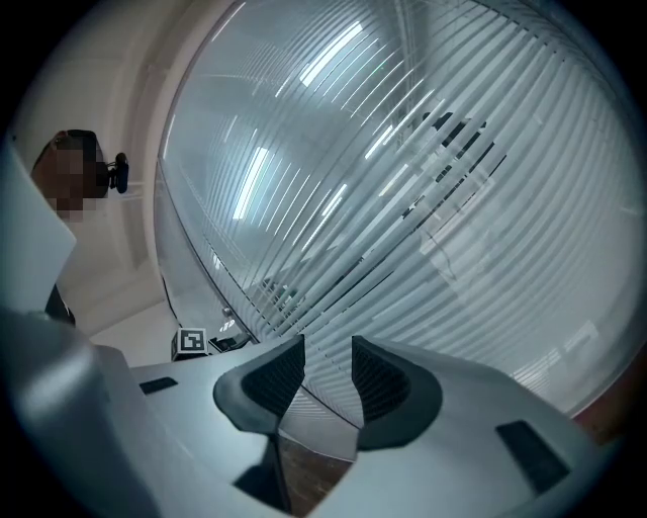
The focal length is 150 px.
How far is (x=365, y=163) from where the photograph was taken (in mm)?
176

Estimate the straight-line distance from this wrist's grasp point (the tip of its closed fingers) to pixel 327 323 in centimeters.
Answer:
18.4

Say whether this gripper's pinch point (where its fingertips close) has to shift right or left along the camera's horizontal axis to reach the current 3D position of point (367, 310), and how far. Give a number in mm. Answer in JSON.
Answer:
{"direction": "right", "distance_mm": 74}

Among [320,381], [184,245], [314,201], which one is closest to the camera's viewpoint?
[314,201]

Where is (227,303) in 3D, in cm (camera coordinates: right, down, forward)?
(-28.8, 12.7, 39.9)

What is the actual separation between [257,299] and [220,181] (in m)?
0.308

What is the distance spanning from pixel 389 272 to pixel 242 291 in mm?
364

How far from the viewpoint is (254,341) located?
37.5cm

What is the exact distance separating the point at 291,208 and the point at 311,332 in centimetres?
24.5

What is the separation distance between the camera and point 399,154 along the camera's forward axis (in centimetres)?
15.3

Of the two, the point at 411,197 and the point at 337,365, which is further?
the point at 337,365

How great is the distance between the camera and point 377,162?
16.8cm

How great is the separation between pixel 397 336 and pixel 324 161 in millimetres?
296

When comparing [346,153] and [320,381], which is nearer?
[346,153]

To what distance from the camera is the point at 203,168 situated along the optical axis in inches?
12.95

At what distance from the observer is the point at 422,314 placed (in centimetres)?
19.6

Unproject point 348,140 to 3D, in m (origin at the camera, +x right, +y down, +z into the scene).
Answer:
(0.031, -0.163, 0.176)

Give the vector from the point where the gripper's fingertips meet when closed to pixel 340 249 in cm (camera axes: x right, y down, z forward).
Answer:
(2.9, -6.9, 12.0)

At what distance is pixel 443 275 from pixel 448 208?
0.085 metres

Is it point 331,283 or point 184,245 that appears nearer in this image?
point 331,283

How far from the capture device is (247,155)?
0.836 ft

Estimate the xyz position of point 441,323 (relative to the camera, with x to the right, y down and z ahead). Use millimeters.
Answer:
(173, 95, 186)

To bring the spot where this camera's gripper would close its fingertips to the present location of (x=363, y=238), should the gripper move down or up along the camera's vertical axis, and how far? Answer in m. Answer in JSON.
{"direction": "up", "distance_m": 0.083}

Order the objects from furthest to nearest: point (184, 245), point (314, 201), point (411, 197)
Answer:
point (184, 245) > point (314, 201) > point (411, 197)

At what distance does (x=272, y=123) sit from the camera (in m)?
0.214

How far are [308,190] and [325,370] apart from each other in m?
0.382

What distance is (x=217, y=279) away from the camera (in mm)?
411
